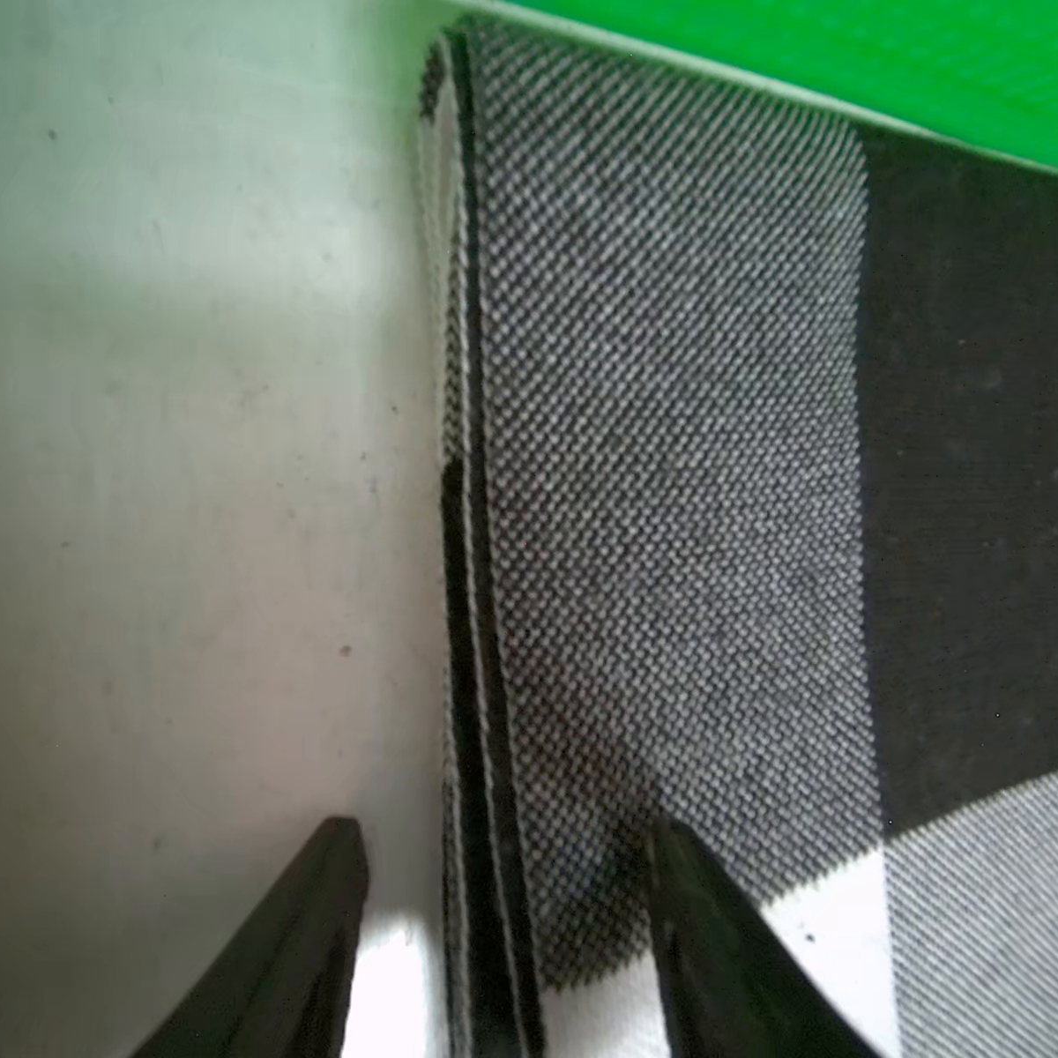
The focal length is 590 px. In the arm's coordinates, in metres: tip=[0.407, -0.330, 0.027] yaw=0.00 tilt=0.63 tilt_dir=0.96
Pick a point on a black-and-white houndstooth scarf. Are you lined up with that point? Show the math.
Black-and-white houndstooth scarf: pixel (878, 597)
Going straight down, the gripper lands at: (501, 854)
Error right in the image: about 0.072 m
Error up in the image: about 0.037 m
Image right, in the arm's axes = (cos(yaw), sin(yaw)) = (cos(0.00), sin(0.00)) = (1.000, 0.000)
Image up, in the arm's axes = (-sin(yaw), cos(yaw)) = (0.000, 1.000)
Move = error right * image right + error up * image up = 0.072 * (1.000, 0.000) + 0.037 * (0.000, 1.000) = (0.072, 0.037) m
New position = tip + move = (0.407, -0.330) + (0.072, 0.037) = (0.479, -0.293) m
Length of the move = sqrt(0.072^2 + 0.037^2) = 0.081 m
Lined up (within 0.02 m)? 0.081 >= 0.02, so no
